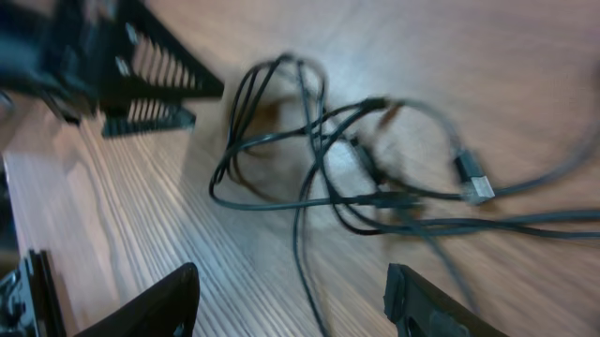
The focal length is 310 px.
[request] What's the end-to-end length of the plug at (478, 191)? A rough figure will do. Write numbers in words.
[reply] Twenty-nine millimetres.
[request] What distance is the plug at (478, 191) from the camera at? A rough figure will do. Write numbers in words.
[reply] One hundred sixty-five millimetres.
